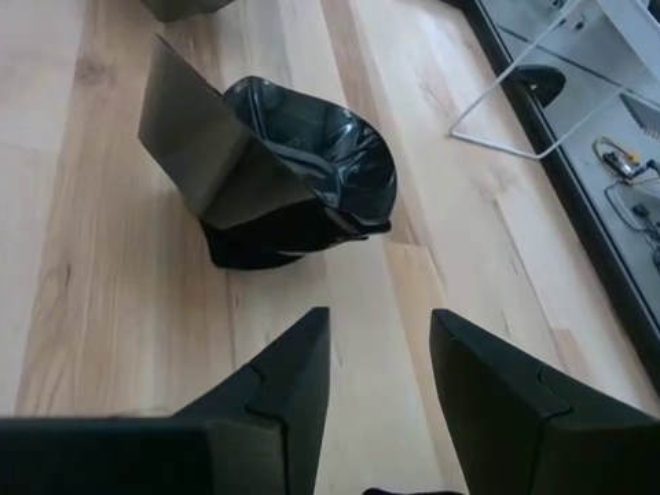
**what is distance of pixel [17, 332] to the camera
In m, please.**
About 0.166 m from the camera.

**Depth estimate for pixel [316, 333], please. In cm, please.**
Approximately 9.0 cm.

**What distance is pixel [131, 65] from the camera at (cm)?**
That's 26.0 cm.

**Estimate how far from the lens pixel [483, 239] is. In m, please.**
Its depth is about 0.332 m.

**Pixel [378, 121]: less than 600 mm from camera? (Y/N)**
Y

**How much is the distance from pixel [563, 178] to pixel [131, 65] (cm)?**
My estimate is 38.4 cm.

